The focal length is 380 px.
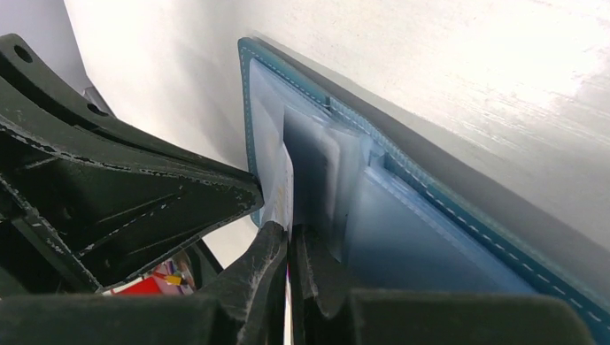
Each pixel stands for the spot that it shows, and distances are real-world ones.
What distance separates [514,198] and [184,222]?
133 millimetres

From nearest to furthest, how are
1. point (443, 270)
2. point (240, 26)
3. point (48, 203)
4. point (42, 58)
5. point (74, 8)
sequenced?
1. point (443, 270)
2. point (48, 203)
3. point (240, 26)
4. point (74, 8)
5. point (42, 58)

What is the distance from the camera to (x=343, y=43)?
0.114 meters

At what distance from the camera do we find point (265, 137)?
0.151 meters

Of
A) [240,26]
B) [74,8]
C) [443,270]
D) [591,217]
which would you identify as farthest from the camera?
[74,8]

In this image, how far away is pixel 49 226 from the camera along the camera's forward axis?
0.448 ft

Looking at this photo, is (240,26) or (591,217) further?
(240,26)

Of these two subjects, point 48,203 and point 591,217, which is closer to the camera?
point 591,217

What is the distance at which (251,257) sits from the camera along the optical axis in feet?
0.334

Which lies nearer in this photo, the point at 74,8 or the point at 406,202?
the point at 406,202

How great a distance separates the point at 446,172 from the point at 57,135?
13.0 centimetres

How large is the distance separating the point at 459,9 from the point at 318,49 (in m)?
0.050

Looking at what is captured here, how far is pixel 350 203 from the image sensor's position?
0.392 feet

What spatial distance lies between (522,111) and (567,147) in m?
0.011

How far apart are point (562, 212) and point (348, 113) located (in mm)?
59

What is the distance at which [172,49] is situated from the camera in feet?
0.747

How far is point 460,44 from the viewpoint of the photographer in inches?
3.38

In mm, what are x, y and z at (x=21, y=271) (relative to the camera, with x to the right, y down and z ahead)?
(-105, 36, 136)

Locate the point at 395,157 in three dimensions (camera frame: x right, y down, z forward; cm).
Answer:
(2.4, -0.4, 10.3)

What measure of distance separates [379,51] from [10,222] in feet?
0.464

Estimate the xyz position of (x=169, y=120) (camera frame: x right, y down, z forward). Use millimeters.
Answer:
(-101, -39, 285)

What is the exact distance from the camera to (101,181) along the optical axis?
0.491ft

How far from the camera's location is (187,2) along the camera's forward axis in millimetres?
188
